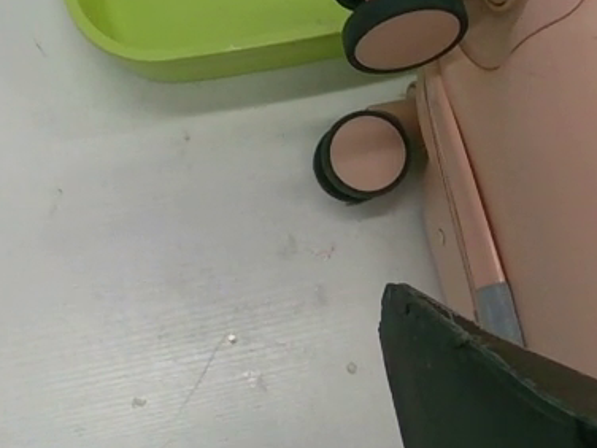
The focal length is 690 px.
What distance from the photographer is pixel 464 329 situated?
4.52 inches

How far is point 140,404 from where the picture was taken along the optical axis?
16.86 inches

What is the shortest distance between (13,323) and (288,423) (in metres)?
0.190

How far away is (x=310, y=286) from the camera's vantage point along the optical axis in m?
0.459

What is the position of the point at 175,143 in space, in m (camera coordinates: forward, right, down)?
(0.478, -0.088, -0.057)

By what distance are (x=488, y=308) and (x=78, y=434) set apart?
0.260 metres

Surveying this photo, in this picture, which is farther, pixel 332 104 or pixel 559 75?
pixel 332 104

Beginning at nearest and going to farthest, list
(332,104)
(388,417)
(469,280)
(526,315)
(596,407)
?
(596,407), (526,315), (469,280), (388,417), (332,104)

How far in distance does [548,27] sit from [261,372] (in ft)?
0.863

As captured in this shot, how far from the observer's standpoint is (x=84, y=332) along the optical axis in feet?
1.433

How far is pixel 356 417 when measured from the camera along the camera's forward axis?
1.438ft

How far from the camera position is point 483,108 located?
1.054 ft

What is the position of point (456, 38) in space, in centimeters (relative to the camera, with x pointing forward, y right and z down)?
(32.0, 6.9, -8.3)

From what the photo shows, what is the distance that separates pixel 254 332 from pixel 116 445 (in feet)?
0.369

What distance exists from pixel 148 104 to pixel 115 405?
0.211 metres

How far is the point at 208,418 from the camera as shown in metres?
0.430

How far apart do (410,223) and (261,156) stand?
11.1cm

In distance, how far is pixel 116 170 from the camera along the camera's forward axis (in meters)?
0.468

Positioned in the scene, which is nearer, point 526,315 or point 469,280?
point 526,315

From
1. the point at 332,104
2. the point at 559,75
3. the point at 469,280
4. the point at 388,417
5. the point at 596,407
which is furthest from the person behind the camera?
the point at 332,104

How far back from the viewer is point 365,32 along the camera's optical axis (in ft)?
0.994

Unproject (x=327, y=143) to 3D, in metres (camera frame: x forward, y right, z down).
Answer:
(0.434, 0.017, -0.050)

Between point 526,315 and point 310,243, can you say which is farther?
point 310,243
